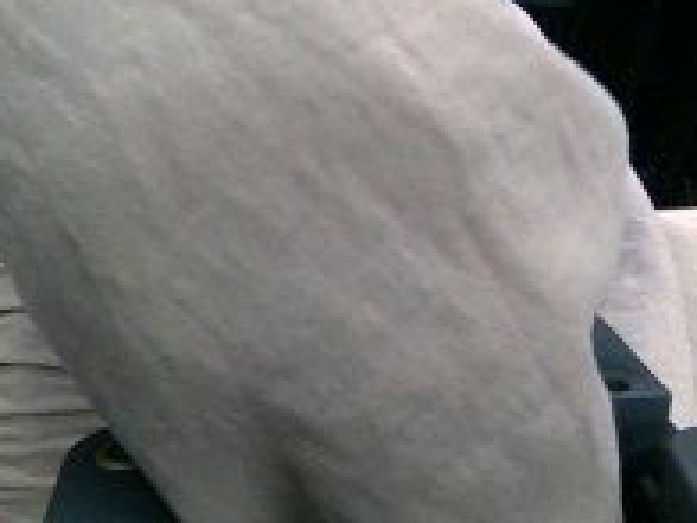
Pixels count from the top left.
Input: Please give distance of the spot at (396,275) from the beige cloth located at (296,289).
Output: Estimated: 0.8cm.
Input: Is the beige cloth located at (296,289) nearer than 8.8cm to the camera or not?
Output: yep
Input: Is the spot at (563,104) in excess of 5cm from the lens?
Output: yep
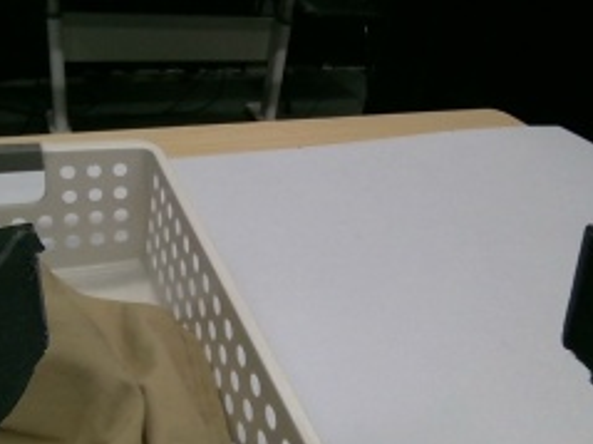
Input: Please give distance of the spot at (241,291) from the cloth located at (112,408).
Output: Estimated: 16.3cm.
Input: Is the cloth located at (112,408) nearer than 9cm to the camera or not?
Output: nope
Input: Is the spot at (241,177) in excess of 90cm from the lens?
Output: nope
